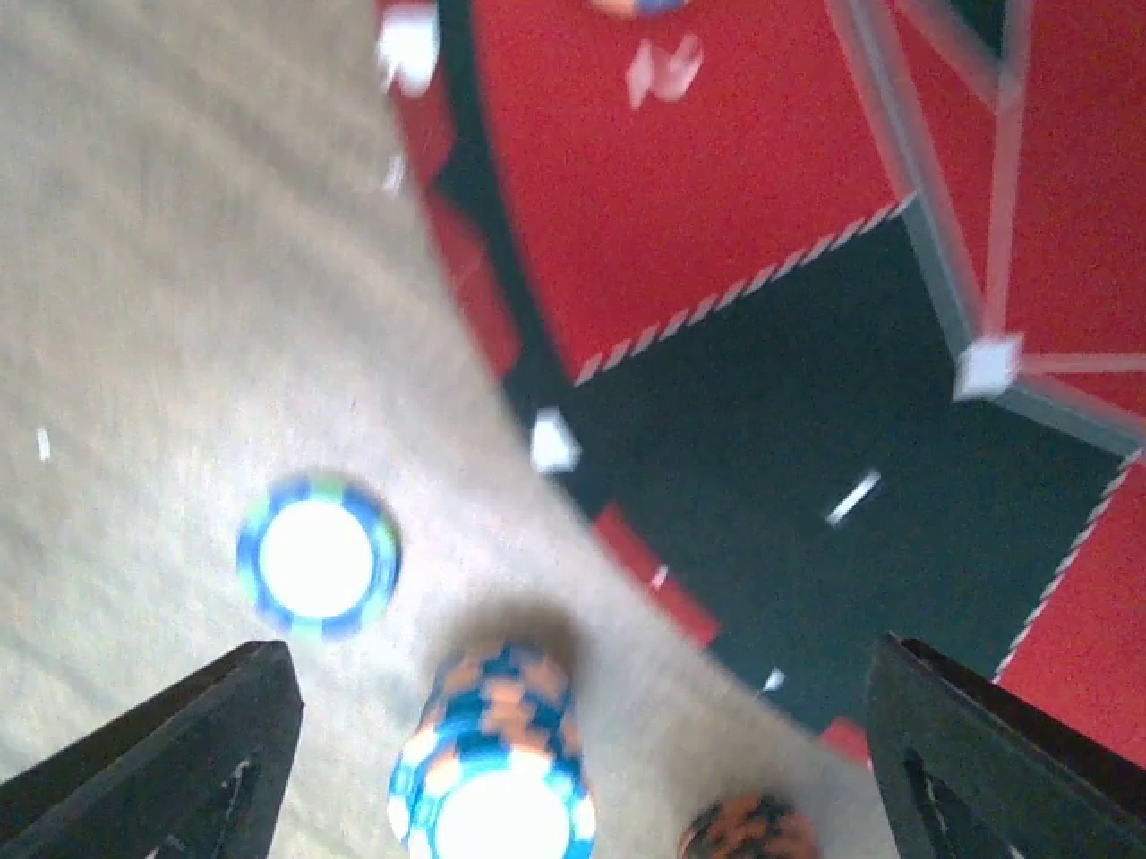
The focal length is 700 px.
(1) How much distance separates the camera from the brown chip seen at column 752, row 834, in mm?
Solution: 177 mm
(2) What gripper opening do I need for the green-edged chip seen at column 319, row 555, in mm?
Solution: 42 mm
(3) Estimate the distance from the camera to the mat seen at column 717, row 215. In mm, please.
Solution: 162 mm
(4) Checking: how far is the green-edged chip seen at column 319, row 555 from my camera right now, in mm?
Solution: 173 mm
